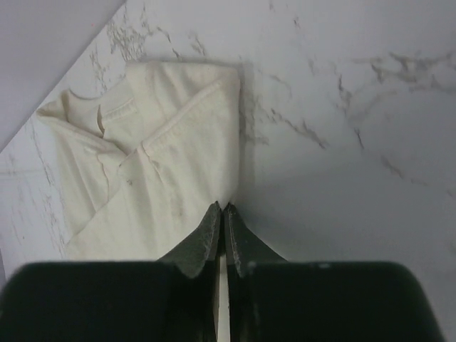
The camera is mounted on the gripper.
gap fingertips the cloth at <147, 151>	3.4 inches
